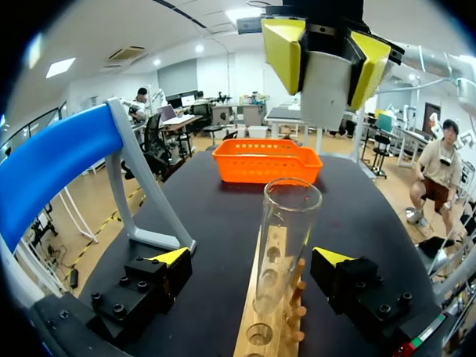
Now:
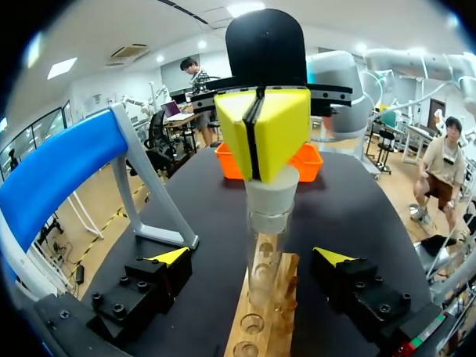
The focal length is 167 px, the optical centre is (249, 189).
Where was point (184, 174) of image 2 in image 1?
[180, 178]
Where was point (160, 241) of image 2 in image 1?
[154, 245]
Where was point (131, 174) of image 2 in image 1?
[126, 177]
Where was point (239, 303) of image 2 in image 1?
[245, 310]
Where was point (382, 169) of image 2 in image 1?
[377, 173]
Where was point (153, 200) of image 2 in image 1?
[149, 202]
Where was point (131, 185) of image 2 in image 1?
[126, 188]
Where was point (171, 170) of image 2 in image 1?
[167, 174]
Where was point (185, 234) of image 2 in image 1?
[182, 238]
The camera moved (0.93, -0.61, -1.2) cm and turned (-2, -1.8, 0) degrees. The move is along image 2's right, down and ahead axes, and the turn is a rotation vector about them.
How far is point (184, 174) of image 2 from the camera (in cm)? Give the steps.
In image 1: (180, 178)
Lens distortion: too large to triangulate
Estimated depth ≈ 52.2 cm
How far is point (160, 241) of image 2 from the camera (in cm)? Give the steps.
In image 1: (154, 245)
Lens distortion: too large to triangulate
Estimated depth ≈ 29.8 cm
